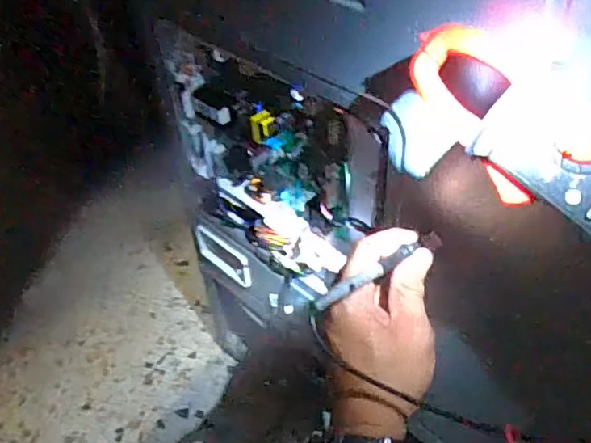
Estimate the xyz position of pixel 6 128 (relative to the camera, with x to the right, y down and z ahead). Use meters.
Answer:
(-0.523, -0.167, 1.050)

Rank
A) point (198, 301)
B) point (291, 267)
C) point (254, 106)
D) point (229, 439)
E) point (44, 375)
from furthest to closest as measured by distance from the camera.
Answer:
point (198, 301) → point (44, 375) → point (229, 439) → point (291, 267) → point (254, 106)

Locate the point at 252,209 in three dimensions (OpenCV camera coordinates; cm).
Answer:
(-4.7, -1.3, 62.5)

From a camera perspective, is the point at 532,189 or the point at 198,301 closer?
the point at 532,189

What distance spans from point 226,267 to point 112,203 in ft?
1.782

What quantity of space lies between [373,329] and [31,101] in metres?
0.935

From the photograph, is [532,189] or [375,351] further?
[375,351]

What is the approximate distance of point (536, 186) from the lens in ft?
0.920

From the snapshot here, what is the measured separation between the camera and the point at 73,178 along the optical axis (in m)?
1.169

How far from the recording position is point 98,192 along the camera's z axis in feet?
3.938

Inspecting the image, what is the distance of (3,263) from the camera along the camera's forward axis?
1.088 m

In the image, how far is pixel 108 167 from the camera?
120.7 centimetres

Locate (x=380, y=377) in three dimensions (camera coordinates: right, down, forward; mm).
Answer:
(53, 97, 360)

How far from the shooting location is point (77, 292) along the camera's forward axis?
1.108m

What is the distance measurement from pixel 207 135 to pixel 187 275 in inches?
19.92

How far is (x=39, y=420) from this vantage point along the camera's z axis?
0.901 m

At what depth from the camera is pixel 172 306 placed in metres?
1.066

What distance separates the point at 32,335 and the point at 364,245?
0.852 metres

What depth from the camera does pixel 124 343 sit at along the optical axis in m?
1.014

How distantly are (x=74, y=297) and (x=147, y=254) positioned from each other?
158 millimetres

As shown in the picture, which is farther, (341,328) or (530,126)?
(341,328)

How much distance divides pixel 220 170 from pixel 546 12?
436 mm

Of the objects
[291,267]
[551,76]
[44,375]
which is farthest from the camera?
[44,375]
